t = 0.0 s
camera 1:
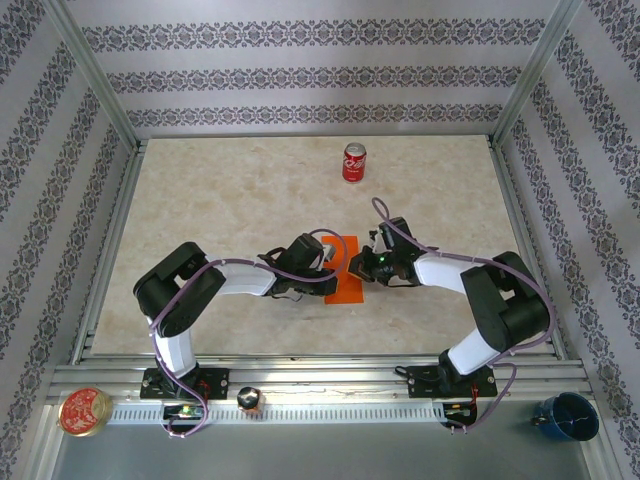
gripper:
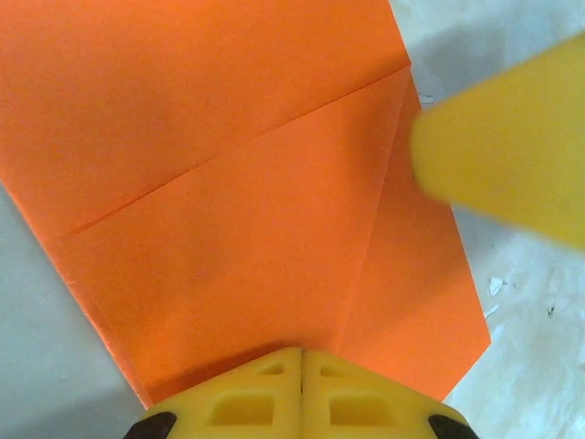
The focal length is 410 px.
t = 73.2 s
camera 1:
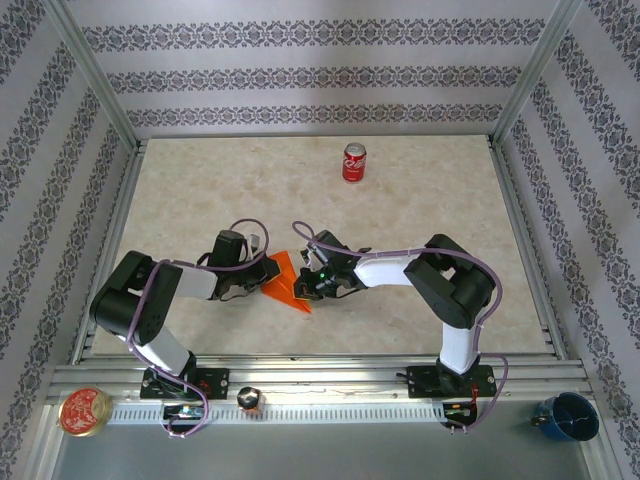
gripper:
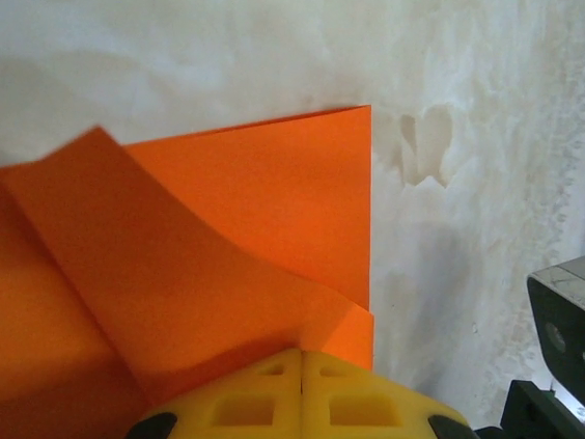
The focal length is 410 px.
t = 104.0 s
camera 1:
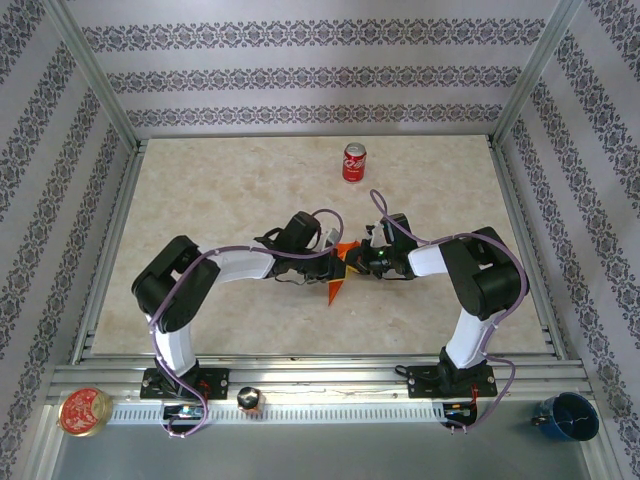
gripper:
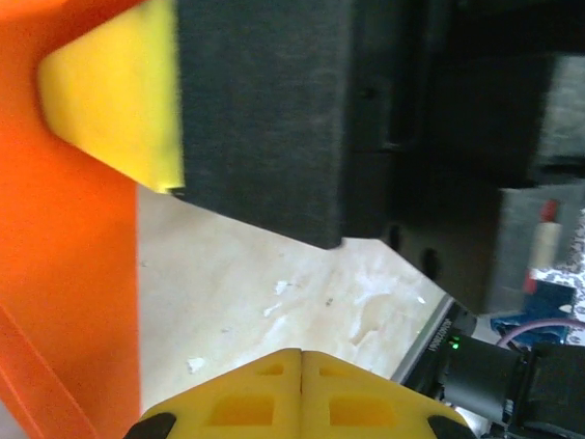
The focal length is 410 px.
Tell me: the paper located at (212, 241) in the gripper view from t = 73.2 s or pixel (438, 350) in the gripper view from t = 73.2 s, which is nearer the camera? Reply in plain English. Comparing the paper located at (212, 241) in the gripper view from t = 73.2 s and pixel (438, 350) in the gripper view from t = 73.2 s, the smaller distance from the camera belongs to the paper located at (212, 241) in the gripper view from t = 73.2 s.
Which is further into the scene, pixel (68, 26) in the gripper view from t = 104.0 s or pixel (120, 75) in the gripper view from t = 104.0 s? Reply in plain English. Of pixel (68, 26) in the gripper view from t = 104.0 s and pixel (120, 75) in the gripper view from t = 104.0 s, the camera is farther from pixel (68, 26) in the gripper view from t = 104.0 s.
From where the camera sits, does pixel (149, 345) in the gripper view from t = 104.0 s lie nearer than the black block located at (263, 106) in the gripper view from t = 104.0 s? No
